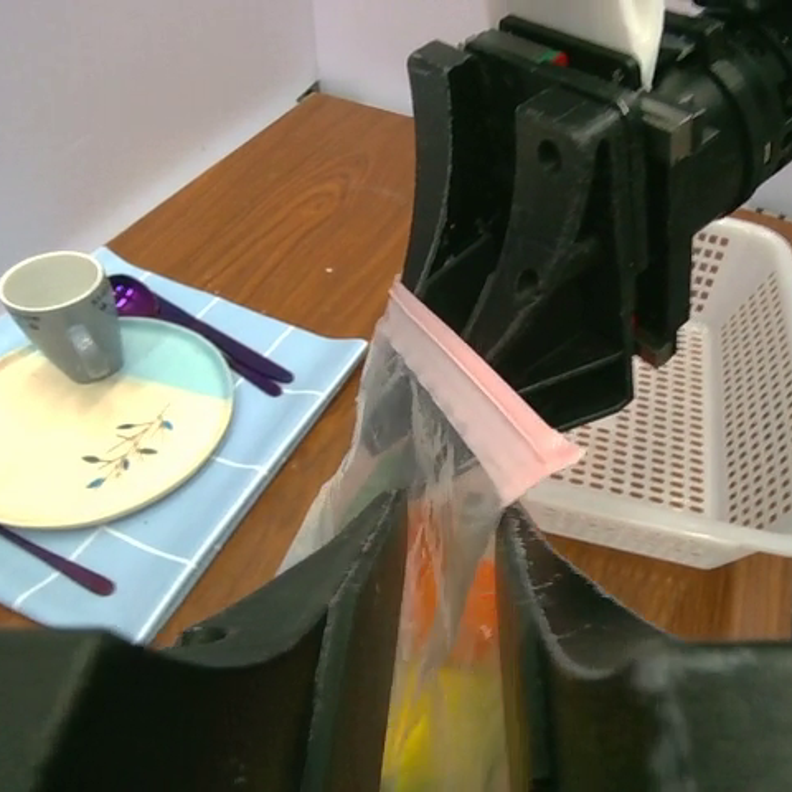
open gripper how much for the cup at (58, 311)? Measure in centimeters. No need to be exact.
About 7 centimeters

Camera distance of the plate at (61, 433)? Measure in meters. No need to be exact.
About 0.49 meters

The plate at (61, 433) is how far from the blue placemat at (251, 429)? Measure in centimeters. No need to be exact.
About 14 centimeters

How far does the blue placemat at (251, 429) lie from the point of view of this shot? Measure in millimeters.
About 510 millimeters

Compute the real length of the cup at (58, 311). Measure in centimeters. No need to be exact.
About 10 centimeters

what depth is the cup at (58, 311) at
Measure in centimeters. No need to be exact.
About 45 centimeters

